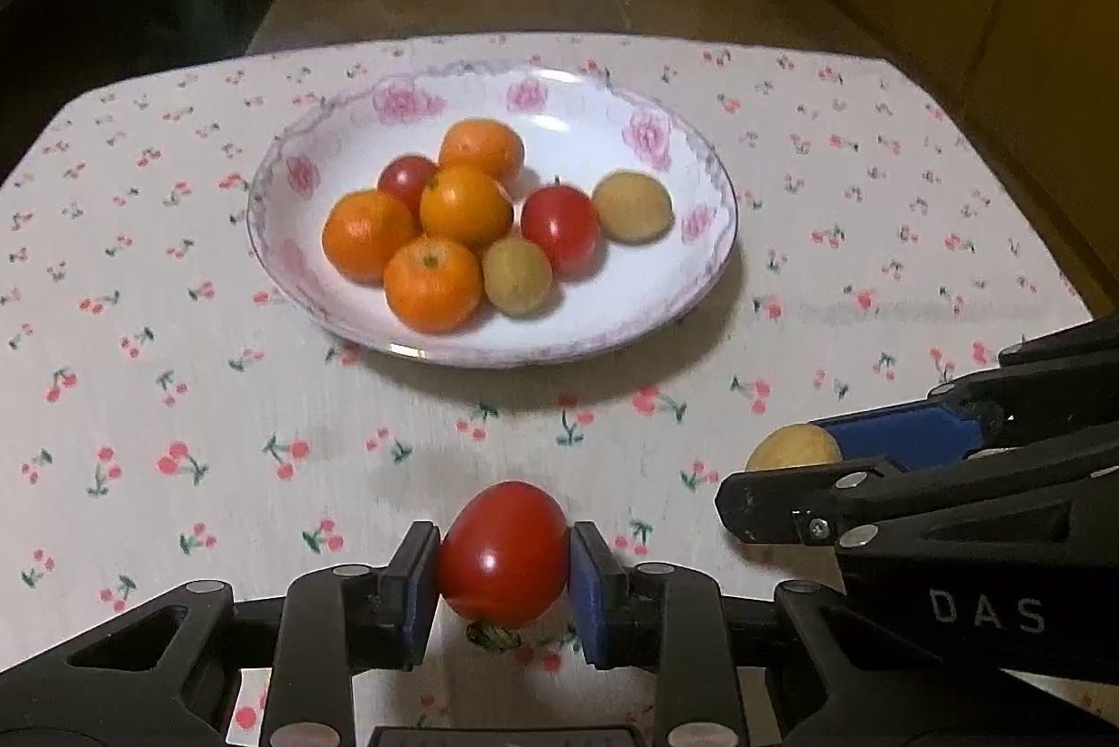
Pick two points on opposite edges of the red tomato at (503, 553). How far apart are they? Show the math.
Real size ≈ 3.3 cm
Opposite edges: (501, 628), (506, 481)
Apparent size = √((506 − 501)² + (628 − 481)²) = 147 px
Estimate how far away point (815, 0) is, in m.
0.98
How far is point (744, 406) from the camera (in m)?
0.23
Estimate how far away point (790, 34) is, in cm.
103.4
